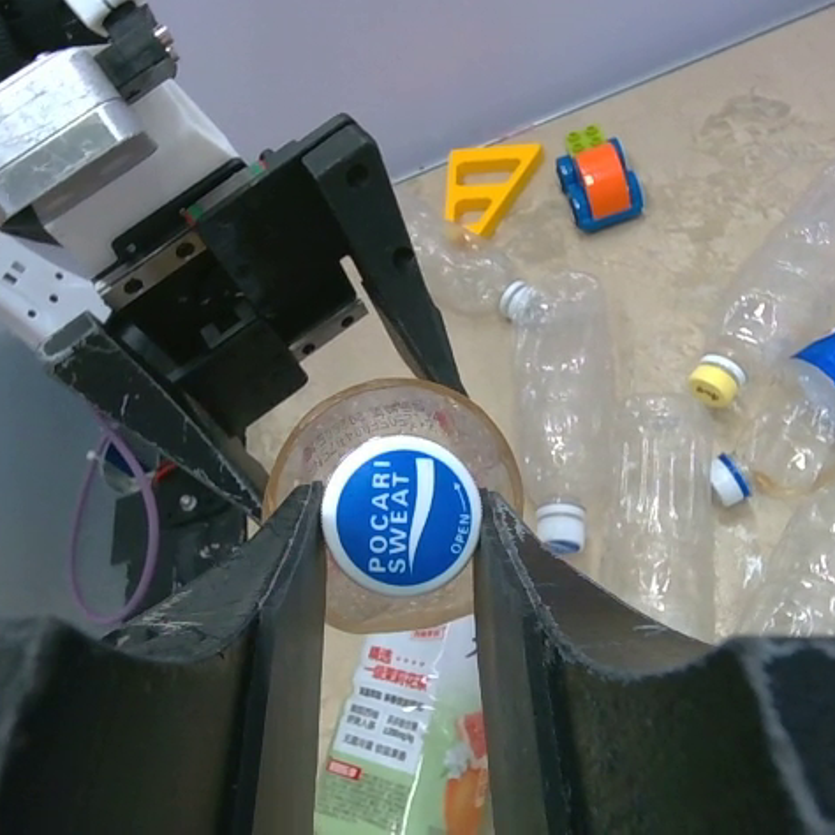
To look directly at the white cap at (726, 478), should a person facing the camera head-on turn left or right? left
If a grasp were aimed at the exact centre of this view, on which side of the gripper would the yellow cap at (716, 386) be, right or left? right
